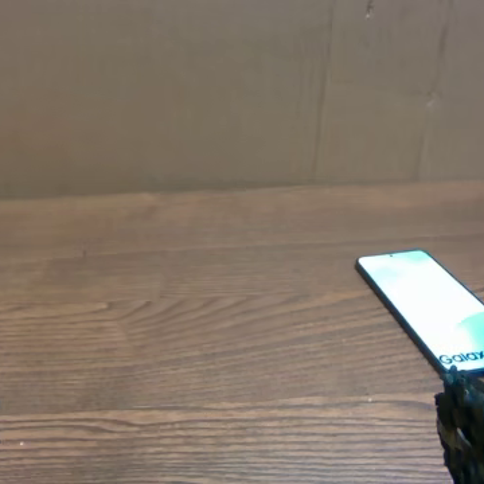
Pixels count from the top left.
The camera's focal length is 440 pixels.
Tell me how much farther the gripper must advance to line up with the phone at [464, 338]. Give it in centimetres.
19.7
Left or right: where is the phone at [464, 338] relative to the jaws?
right
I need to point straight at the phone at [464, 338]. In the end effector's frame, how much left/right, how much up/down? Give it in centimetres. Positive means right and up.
[20.0, -14.0]
